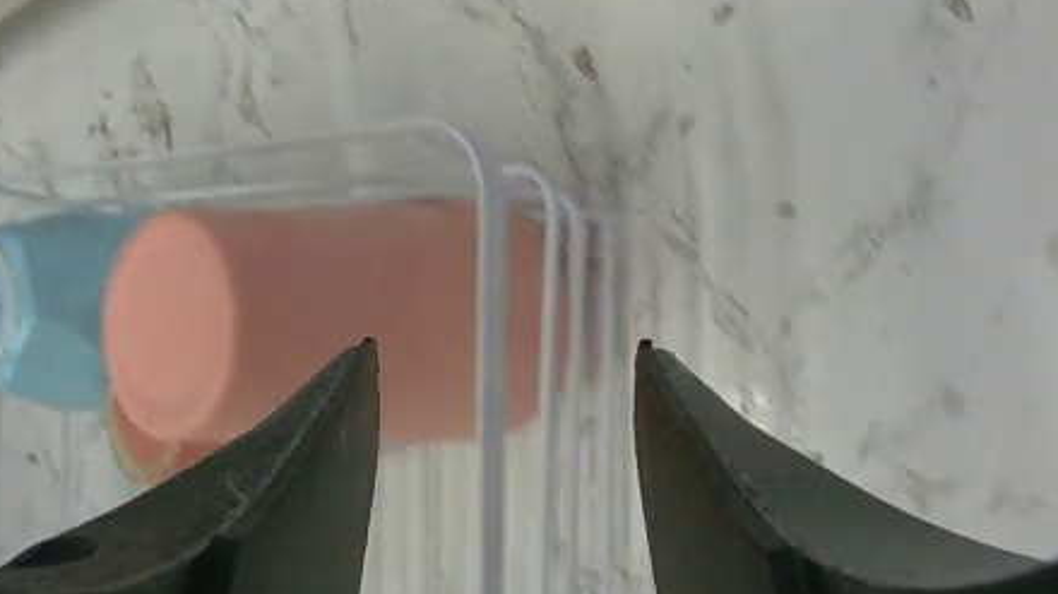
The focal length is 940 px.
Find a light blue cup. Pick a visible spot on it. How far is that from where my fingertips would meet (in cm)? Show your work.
Where the fingertips would meet: pixel (505, 371), depth ≈ 14.9 cm
Light blue cup: pixel (27, 275), depth ≈ 32.8 cm
Forward = object depth - fingertip depth = 32.8 - 14.9 = 17.9 cm
Right of the fingertips ≈ -17.0 cm
Down from the fingertips ≈ -0.8 cm
Total distance = √(forward² + right² + down²) = √(17.9² + (-17.0)² + (-0.8)²) = 24.7 cm
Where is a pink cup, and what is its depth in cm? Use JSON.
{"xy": [229, 304], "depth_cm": 22.7}
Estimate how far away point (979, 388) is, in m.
0.274
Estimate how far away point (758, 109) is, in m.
0.314
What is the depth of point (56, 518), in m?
0.534
